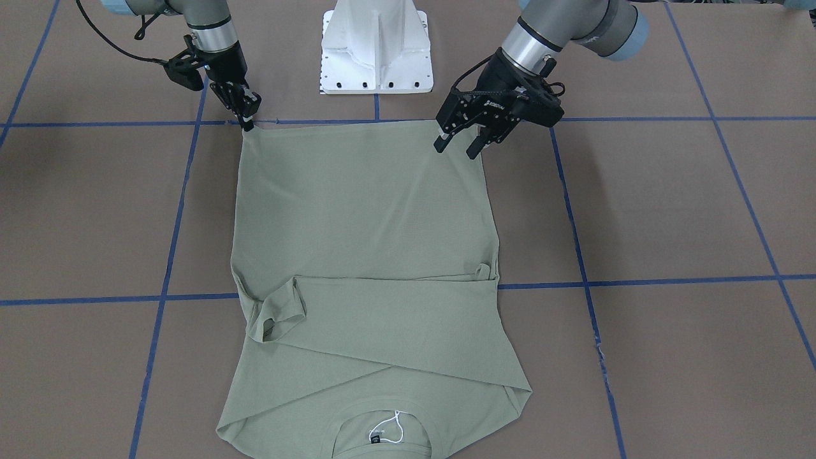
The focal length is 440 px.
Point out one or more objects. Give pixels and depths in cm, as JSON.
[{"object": "olive green long-sleeve shirt", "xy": [365, 272], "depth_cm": 84.3}]
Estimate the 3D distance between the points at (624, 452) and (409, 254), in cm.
50.0
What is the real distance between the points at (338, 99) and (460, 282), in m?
0.51
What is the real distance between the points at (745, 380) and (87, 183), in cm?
132.2
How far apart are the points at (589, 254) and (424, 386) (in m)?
0.42
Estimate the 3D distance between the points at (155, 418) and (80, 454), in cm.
11.9
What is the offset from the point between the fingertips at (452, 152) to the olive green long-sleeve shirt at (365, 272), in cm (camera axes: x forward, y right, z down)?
10.2, -15.7, 21.1
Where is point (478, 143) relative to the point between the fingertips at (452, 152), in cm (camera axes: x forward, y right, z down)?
-0.3, 4.2, -1.4
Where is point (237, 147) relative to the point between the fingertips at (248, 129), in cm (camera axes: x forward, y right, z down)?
1.1, -2.7, 3.6
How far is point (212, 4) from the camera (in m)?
0.72
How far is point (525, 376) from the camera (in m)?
0.77
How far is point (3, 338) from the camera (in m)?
0.77
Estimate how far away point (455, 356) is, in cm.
78.5
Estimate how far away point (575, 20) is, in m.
0.57
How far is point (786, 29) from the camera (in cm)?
119.4
